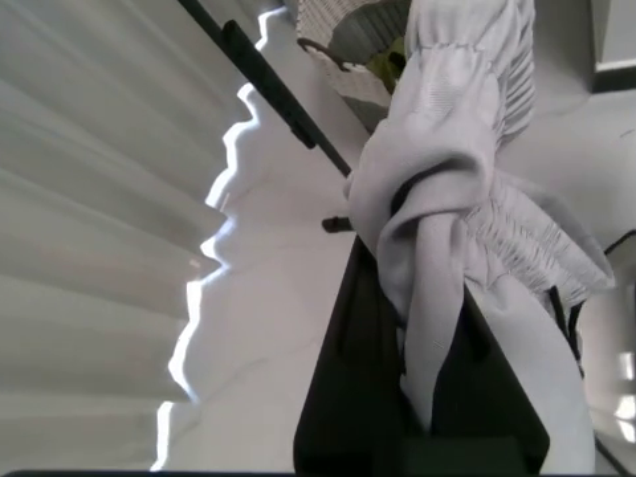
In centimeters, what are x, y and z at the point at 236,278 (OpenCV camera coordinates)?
(-26.2, 13.3, 144.4)

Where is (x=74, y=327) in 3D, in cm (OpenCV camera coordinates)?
(-59.6, 22.2, 111.3)

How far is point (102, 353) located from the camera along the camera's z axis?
1183 millimetres

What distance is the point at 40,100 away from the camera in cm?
104.4

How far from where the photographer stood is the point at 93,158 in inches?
45.05

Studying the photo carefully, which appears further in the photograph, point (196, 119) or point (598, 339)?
point (196, 119)

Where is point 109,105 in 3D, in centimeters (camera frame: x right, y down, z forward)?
(-55.3, -35.7, 119.7)

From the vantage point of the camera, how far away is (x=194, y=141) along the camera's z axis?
1466 millimetres

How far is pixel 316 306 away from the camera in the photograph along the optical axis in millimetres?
1270

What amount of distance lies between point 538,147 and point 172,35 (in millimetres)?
1144

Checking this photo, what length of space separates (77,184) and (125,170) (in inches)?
5.55

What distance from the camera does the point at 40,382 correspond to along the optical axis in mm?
1021

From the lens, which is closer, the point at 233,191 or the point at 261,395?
the point at 261,395

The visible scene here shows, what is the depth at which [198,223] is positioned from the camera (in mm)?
1449

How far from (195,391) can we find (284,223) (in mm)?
591

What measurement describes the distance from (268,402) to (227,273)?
1.476 feet

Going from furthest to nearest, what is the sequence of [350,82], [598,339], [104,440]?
[104,440]
[350,82]
[598,339]

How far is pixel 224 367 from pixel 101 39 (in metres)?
0.982

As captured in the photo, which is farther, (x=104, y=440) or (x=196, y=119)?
(x=196, y=119)

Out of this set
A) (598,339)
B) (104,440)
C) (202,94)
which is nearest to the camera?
(598,339)

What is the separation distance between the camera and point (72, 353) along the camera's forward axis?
3.628 ft

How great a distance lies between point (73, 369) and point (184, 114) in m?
0.819

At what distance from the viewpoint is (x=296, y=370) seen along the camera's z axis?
1226 mm
